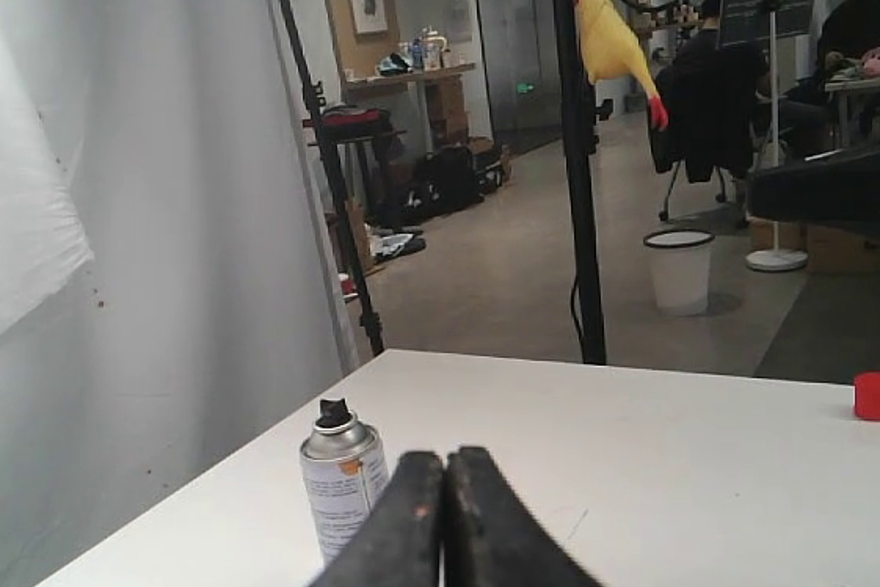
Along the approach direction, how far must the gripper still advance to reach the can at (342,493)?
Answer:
35.9 centimetres from the fingertips.
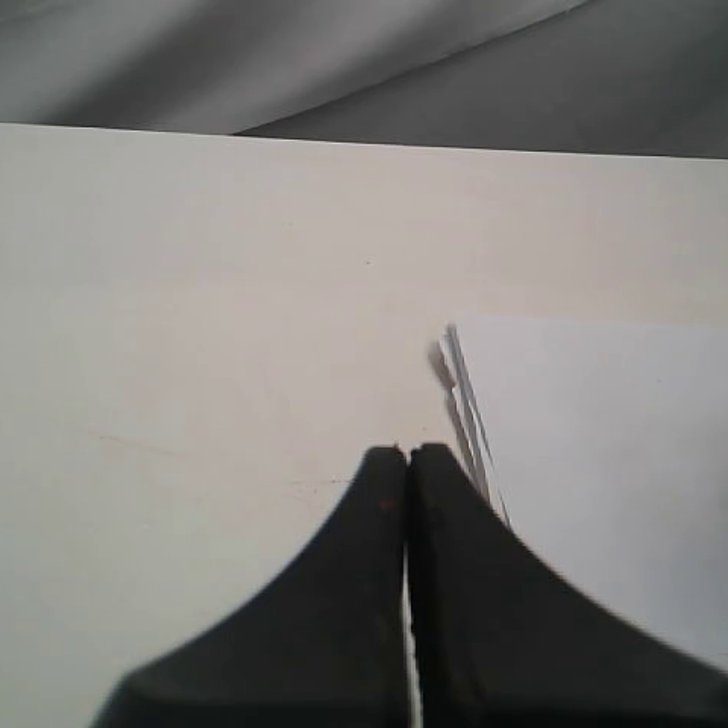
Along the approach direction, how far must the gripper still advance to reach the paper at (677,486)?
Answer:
21.0 centimetres from the fingertips.
